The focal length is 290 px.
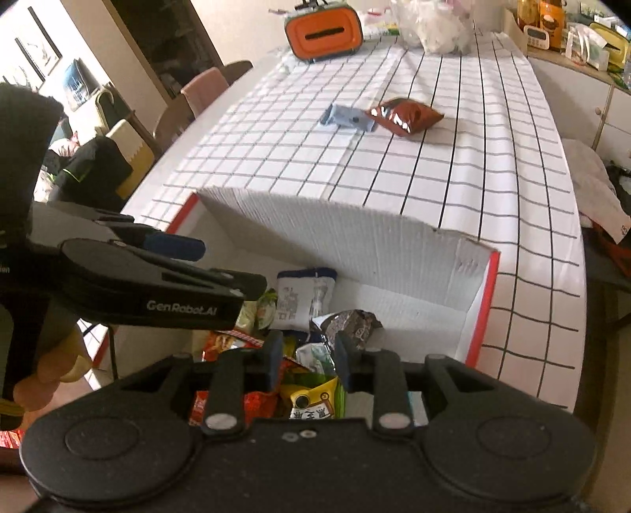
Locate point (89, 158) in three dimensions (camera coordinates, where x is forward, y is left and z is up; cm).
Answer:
(131.3, 134.7, 67.3)

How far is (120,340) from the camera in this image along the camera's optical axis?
0.741ft

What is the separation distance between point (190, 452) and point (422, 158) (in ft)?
1.317

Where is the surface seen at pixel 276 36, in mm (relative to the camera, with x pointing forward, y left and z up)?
(931, 140, 967)

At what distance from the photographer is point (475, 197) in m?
0.302

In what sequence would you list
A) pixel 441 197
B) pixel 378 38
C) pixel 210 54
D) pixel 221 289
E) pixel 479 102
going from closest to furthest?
pixel 221 289
pixel 441 197
pixel 479 102
pixel 378 38
pixel 210 54

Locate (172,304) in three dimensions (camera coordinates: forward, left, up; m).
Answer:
(0.106, 0.054, -0.014)

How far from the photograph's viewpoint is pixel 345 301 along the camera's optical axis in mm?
284

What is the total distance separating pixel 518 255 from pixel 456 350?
4.93 inches

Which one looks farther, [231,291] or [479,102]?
[479,102]

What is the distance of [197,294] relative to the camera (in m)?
0.115

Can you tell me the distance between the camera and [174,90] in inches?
106.99

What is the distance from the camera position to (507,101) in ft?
1.229

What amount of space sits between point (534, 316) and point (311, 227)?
0.753 ft

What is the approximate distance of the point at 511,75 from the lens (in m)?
0.418

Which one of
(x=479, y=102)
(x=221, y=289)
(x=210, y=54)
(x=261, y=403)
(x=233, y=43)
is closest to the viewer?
(x=221, y=289)

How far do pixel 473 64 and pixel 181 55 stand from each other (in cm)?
330.9

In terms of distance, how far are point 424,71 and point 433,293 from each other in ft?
1.707

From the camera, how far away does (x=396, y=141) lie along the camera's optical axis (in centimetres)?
38.6

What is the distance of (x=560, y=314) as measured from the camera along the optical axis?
0.677ft

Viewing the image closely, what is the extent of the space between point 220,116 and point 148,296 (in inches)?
25.34

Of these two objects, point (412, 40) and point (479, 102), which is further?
point (412, 40)
